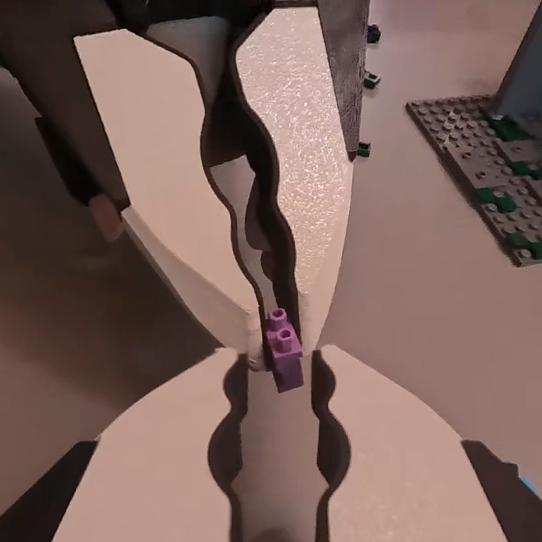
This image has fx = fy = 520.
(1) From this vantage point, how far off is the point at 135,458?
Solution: 0.086 m from the camera.
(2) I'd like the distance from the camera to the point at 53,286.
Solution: 0.214 m from the camera.
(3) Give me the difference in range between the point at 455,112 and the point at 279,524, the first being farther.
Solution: The gap is 0.173 m.
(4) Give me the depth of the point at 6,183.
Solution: About 0.251 m from the camera.
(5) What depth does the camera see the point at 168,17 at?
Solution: Its depth is about 0.163 m.
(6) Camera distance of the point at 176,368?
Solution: Depth: 0.194 m.
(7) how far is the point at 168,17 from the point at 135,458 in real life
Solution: About 0.126 m apart.
